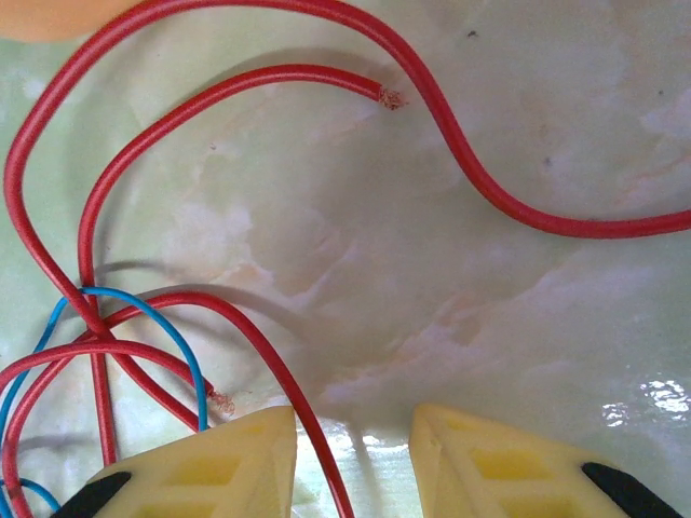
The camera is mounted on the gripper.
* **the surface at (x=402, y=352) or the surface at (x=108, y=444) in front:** The surface at (x=402, y=352)
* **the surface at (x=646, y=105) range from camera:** 0.072 m
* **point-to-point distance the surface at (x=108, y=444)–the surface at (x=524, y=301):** 0.119 m
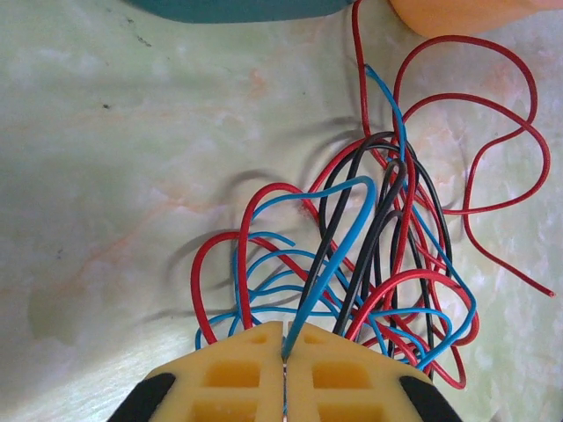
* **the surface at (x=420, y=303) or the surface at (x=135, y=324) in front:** The surface at (x=135, y=324)
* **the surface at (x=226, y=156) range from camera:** 0.146 m
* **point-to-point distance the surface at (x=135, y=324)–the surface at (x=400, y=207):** 0.151 m
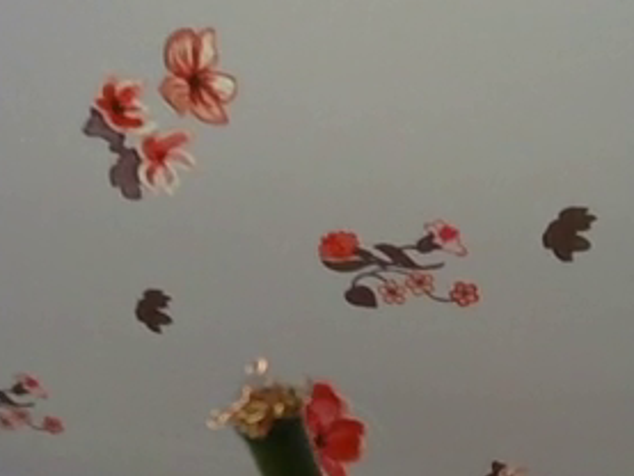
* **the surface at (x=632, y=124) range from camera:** 0.563 m
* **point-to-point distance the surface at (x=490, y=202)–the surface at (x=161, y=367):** 0.317 m
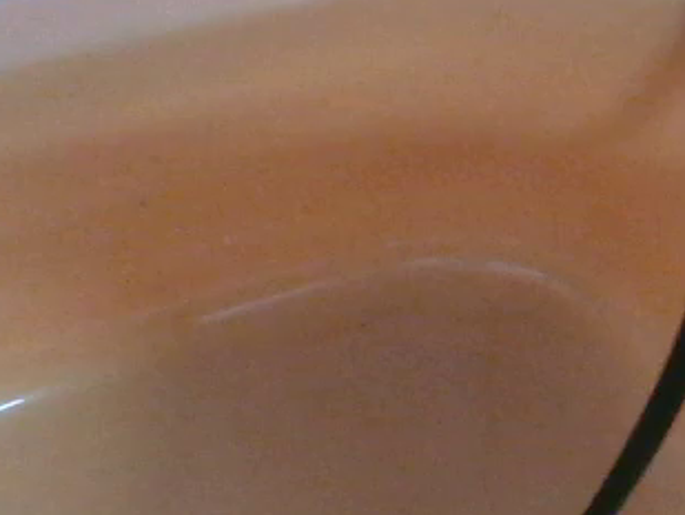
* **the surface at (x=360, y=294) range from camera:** 0.117 m
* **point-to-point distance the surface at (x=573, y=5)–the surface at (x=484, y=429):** 0.066 m
